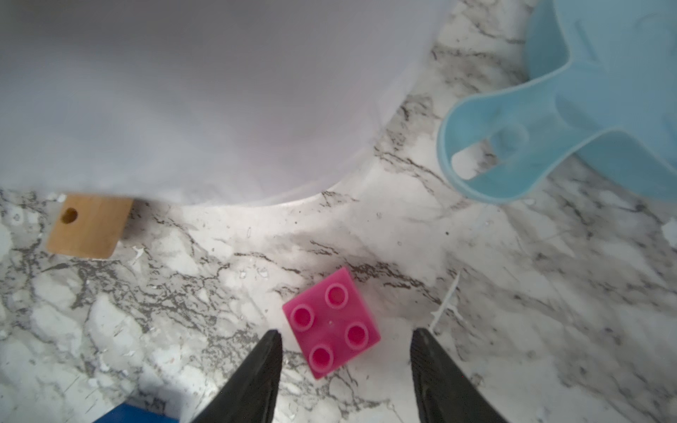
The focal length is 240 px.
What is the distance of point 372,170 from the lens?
12.7 cm

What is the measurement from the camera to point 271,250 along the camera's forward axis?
0.12 m

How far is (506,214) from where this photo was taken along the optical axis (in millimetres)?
120

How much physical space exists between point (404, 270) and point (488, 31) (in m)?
0.14

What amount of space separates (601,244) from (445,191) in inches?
3.05

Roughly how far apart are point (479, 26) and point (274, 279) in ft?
0.57

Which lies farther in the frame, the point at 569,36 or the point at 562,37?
the point at 569,36

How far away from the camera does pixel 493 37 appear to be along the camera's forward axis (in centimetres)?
13.4

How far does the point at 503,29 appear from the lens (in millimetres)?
134

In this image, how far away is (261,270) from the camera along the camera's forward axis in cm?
12.3

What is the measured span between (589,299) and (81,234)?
9.22 inches

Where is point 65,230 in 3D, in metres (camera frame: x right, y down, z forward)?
(-0.119, 0.008, 0.103)

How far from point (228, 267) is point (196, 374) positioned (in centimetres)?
5.0

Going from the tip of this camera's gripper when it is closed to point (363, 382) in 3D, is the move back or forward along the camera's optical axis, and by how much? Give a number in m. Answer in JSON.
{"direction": "forward", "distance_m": 0.017}

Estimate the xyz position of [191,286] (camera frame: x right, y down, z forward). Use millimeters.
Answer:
(-77, 37, 124)

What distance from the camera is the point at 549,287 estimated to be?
0.11 meters

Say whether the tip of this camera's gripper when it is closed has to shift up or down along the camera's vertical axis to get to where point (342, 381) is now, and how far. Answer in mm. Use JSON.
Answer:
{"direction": "down", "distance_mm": 25}

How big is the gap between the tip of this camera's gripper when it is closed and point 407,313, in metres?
0.04

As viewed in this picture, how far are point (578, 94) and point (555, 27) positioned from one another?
3.6 cm

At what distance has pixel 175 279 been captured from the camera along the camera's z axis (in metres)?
0.12

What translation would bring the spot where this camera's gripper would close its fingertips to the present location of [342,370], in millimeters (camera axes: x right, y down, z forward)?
(1, 21, 19)

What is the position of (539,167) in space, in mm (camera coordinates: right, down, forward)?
(72, -14, 85)

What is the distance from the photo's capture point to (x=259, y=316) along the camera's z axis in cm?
11.9
